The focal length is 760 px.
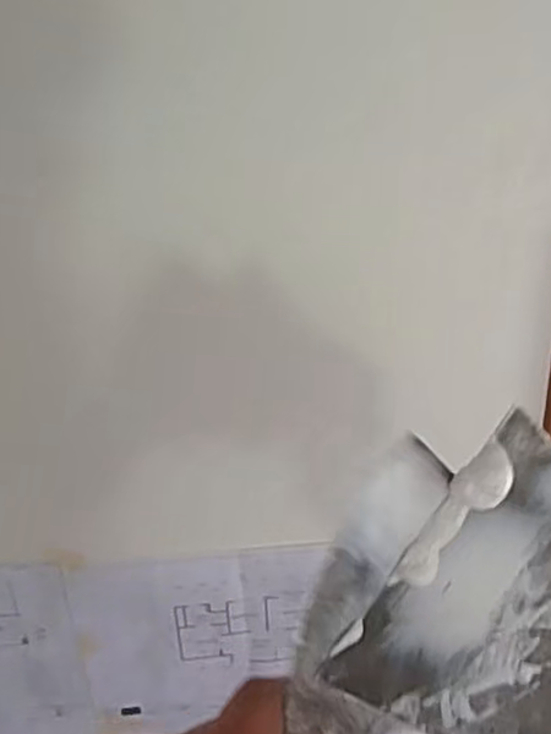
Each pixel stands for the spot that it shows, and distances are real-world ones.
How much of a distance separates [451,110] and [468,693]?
55.2 cm

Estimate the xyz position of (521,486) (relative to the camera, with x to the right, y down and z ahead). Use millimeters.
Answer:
(81, 39, 253)

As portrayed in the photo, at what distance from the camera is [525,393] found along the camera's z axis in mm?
822

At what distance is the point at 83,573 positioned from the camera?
0.94 metres

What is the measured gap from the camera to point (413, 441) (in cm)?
23.8

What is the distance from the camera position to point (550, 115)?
0.68 m

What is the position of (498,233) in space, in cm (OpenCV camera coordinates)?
(21.8, -13.1, 72.4)

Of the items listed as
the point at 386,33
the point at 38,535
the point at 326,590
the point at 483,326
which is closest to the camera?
the point at 326,590

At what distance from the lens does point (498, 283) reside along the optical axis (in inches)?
29.71

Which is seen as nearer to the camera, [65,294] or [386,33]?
[386,33]

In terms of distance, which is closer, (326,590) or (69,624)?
(326,590)

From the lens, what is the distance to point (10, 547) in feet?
2.96

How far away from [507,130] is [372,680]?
561 millimetres

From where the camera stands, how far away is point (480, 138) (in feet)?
2.25

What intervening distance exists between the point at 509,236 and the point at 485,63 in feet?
0.54

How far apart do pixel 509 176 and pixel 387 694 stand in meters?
0.56

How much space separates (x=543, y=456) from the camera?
251 mm

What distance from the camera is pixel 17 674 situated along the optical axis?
101.6 centimetres

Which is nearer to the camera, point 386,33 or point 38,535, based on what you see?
point 386,33

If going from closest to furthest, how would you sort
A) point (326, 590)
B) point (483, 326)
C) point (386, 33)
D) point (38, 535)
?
1. point (326, 590)
2. point (386, 33)
3. point (483, 326)
4. point (38, 535)

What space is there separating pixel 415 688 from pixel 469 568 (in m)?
0.04

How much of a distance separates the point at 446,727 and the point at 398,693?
1.9 centimetres

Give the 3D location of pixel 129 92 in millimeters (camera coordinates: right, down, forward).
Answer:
(-132, -248, 672)
